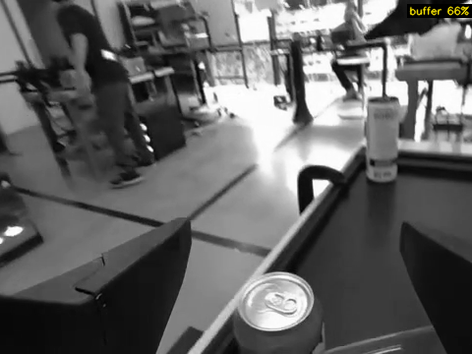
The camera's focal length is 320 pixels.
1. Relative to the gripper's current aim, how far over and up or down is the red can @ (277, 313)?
It needs 0.004 m left and 0.105 m down.
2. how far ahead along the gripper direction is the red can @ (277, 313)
0.078 m along the approach axis.
